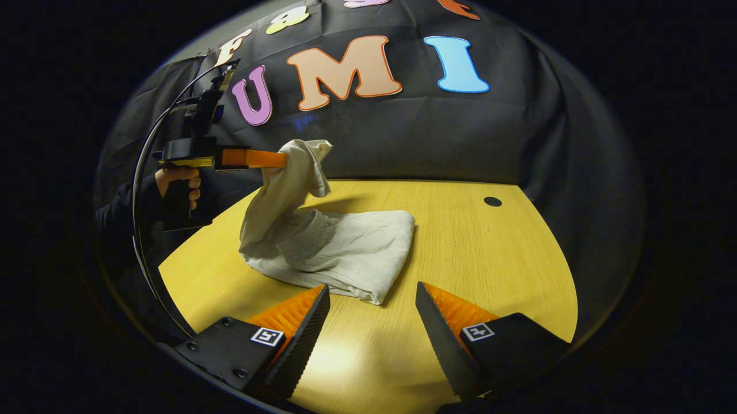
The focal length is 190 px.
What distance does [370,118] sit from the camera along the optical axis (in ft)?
1.736

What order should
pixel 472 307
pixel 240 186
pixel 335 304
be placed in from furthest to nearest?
pixel 240 186, pixel 335 304, pixel 472 307

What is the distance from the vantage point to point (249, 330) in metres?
0.062

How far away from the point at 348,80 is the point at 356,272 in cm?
62.8

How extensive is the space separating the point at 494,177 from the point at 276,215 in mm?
676

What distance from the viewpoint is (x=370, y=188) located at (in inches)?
25.29

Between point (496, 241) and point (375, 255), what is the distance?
258 millimetres

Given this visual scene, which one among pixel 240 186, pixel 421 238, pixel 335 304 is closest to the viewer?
pixel 335 304

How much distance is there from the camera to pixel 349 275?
10.74 inches

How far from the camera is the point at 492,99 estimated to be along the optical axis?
0.367m

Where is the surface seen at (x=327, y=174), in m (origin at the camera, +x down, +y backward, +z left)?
(-0.169, -0.712, 0.166)

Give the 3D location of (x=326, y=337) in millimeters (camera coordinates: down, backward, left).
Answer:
(208, -207, 63)

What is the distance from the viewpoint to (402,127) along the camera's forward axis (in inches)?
20.44

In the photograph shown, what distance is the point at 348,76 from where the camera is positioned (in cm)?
45.2

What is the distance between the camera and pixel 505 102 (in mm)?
351

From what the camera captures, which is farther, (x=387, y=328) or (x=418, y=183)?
(x=418, y=183)

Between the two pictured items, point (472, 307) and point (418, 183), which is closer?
point (472, 307)

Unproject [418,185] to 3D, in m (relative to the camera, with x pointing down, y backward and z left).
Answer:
(-0.102, -0.610, -0.168)

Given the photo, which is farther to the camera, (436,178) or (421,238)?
(436,178)

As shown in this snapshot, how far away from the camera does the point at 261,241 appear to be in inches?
13.17

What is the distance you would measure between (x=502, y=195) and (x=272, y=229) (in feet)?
2.113

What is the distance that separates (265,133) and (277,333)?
2.803 feet

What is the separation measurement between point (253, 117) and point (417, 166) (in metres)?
0.758
